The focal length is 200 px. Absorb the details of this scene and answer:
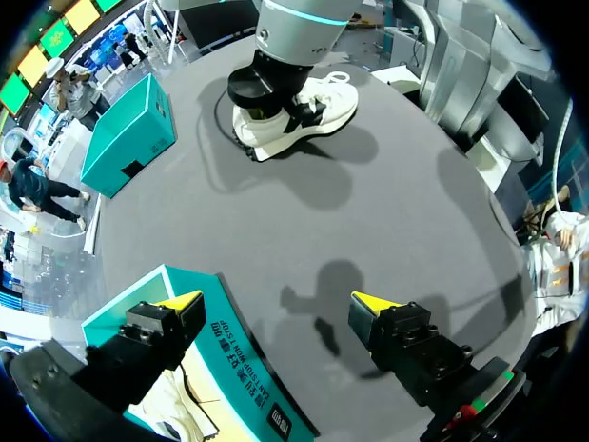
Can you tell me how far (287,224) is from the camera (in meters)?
0.344

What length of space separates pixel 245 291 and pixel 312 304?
0.113m

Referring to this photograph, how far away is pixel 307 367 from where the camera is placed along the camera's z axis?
261 millimetres

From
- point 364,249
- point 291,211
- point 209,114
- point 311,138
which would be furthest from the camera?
point 209,114

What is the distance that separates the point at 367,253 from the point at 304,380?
23.6 centimetres

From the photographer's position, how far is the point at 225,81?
1.765 ft

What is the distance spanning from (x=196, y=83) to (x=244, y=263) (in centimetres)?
70.9

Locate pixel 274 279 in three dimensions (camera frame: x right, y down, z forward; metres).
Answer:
(-0.032, 0.095, 0.316)

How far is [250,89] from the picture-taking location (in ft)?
0.746

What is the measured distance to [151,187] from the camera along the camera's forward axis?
42.0 cm

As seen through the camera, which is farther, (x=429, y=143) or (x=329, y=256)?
(x=429, y=143)

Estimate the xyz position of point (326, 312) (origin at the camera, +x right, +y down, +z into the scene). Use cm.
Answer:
(5.1, 14.3, 28.9)

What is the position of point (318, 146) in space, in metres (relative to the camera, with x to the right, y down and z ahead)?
(0.049, -0.152, 0.391)

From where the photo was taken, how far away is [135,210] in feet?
1.326

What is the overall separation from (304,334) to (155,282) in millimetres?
230

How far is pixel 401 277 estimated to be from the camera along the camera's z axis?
290mm

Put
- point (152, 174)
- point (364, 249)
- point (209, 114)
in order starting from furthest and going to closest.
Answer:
1. point (209, 114)
2. point (152, 174)
3. point (364, 249)

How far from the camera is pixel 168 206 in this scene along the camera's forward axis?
0.392 meters

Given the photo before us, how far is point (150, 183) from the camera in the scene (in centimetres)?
42.5

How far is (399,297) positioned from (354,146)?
29.8cm

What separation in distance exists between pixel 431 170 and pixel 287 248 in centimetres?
33.5

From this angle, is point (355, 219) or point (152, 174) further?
point (152, 174)

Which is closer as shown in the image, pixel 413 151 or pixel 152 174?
pixel 413 151
